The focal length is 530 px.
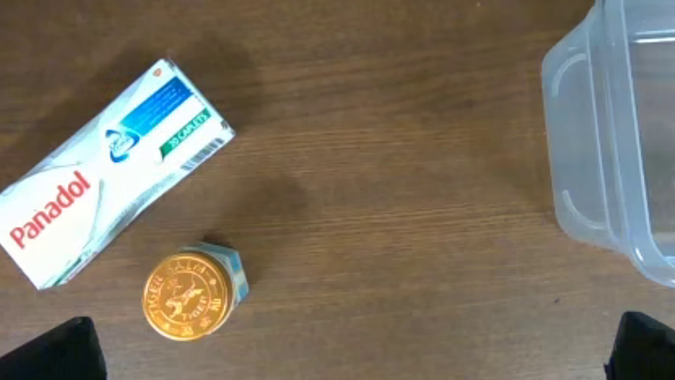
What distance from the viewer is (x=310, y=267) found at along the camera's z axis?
29.3cm

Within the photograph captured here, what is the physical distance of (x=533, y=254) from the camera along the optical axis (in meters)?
0.292

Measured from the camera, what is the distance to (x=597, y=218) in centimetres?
26.1

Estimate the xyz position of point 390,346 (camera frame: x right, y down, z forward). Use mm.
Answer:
(29, 85, 291)

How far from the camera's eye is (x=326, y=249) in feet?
0.961

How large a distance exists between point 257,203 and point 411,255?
0.294ft

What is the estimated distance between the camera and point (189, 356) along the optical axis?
0.958ft

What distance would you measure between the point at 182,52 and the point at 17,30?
0.094m

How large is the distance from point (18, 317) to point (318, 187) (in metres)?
0.175

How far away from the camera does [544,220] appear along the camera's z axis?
0.961ft

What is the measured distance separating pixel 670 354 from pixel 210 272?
0.195 metres

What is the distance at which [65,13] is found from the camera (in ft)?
0.980

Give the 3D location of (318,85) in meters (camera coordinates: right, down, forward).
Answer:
(-0.010, -0.059, 0.296)

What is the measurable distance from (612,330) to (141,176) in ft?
0.868

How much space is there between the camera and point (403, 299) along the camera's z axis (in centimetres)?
29.2

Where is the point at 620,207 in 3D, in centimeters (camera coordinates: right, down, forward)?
(10.8, 0.7, 19.7)

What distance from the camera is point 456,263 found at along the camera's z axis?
0.292 meters

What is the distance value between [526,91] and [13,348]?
0.314 metres
